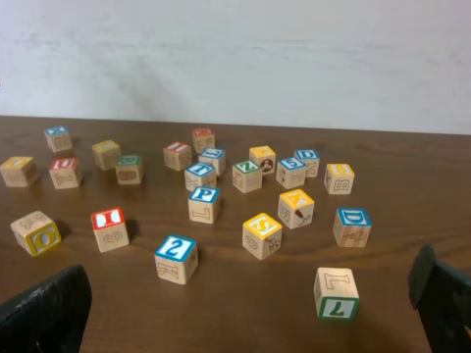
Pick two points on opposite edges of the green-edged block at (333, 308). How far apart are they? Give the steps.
Actual size ≈ 2.9 cm
Opposite edges: (320, 308), (356, 308)
Size in the image = 356 − 320 = 36 px
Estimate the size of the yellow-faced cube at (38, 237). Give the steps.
Actual size ≈ 4.1 cm
Opposite edges: (27, 215), (45, 251)
Size in the image = √((45 − 27)² + (251 − 215)²) = 40 px
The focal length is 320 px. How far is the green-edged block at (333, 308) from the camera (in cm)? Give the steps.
Depth = focal length × actual size ÷ size in the image = 320 × 2.9 ÷ 36 = 25.8 cm
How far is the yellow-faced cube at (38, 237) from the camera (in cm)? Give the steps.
Depth = focal length × actual size ÷ size in the image = 320 × 4.1 ÷ 40 = 32.8 cm
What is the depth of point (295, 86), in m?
0.563
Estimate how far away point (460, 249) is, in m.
0.334
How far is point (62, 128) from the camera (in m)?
0.504
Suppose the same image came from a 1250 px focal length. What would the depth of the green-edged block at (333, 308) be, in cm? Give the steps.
Depth = focal length × actual size ÷ size in the image = 1250 × 2.9 ÷ 36 = 100.7 cm
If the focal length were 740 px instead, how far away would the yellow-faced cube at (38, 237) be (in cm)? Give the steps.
Depth = focal length × actual size ÷ size in the image = 740 × 4.1 ÷ 40 = 75.8 cm
